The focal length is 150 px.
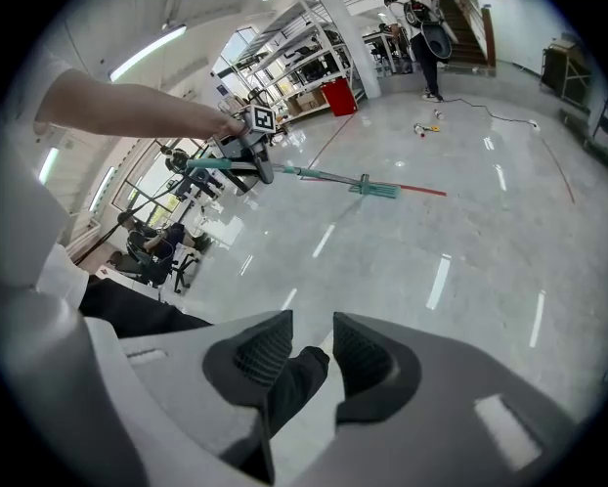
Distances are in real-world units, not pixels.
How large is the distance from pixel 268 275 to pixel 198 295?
108.7 centimetres

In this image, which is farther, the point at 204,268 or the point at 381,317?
the point at 204,268

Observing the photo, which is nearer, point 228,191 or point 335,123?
point 335,123

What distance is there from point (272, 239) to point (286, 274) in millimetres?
358

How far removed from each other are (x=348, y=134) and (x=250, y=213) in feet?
4.48

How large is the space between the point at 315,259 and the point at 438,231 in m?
0.69

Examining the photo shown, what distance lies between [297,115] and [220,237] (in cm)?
221.8

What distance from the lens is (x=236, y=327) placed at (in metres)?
0.08

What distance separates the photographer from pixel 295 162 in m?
1.52

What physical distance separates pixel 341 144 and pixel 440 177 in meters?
0.98

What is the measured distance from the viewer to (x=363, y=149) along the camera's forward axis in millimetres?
1102

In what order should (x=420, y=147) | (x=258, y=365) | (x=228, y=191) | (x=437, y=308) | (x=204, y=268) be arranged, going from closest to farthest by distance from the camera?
(x=258, y=365)
(x=437, y=308)
(x=420, y=147)
(x=204, y=268)
(x=228, y=191)

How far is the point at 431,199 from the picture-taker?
0.65 meters

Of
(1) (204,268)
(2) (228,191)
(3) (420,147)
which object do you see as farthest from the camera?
(2) (228,191)

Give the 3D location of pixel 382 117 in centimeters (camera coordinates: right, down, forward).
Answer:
(84.8, -138.8, 119.6)

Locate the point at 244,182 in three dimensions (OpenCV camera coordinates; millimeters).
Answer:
(-825, -846, 1889)

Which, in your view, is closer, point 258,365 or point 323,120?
point 258,365

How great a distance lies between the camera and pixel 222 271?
1.35 metres

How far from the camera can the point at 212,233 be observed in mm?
1896

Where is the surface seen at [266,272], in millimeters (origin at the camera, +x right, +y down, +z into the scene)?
(-273, 208, 1038)

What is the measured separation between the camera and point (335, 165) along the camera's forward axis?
1.17 metres

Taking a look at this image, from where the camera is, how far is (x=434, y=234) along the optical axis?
0.57 meters

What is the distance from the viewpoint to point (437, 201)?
62.3 cm
